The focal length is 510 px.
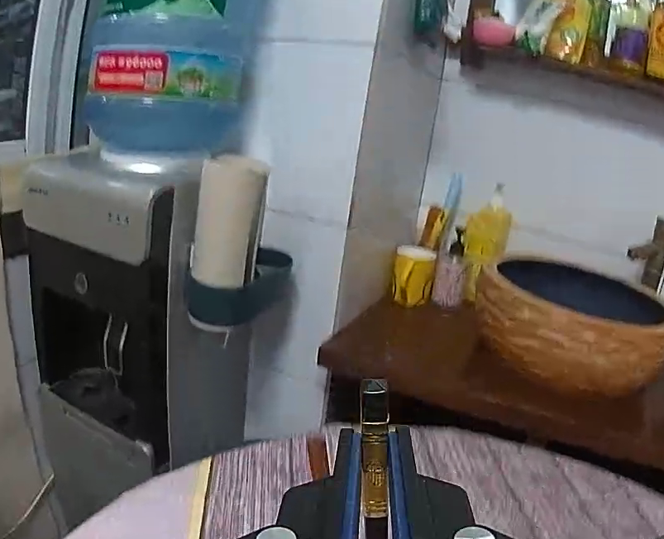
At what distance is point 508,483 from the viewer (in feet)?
1.661

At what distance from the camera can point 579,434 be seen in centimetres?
63.3

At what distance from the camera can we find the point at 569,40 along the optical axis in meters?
0.849

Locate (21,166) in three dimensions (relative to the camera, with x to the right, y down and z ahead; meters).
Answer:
(-0.532, -0.185, 0.739)

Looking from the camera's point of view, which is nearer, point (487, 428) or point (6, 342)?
point (487, 428)

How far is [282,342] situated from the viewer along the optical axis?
0.913 metres

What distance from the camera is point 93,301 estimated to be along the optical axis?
704mm

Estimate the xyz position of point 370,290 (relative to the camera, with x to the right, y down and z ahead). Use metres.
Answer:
(0.073, 0.040, 0.968)

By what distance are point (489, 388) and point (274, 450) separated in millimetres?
359

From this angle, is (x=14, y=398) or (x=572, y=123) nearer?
(x=14, y=398)

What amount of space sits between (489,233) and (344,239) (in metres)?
0.369

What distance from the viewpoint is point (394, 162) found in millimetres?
917

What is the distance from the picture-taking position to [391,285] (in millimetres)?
1062

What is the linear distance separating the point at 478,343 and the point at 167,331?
1.732 feet

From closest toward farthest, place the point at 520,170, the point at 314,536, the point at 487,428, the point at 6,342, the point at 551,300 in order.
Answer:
the point at 314,536 → the point at 487,428 → the point at 6,342 → the point at 551,300 → the point at 520,170

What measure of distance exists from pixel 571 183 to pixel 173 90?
0.804 m

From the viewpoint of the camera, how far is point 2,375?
0.763 metres

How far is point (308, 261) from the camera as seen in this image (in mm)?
852

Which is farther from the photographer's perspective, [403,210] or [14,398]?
[403,210]

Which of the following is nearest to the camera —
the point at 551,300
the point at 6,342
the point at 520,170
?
the point at 6,342

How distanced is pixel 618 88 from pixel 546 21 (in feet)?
0.691

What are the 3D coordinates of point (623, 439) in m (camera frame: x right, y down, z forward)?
(0.414, 0.237, 0.606)

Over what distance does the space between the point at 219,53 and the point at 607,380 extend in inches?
29.22
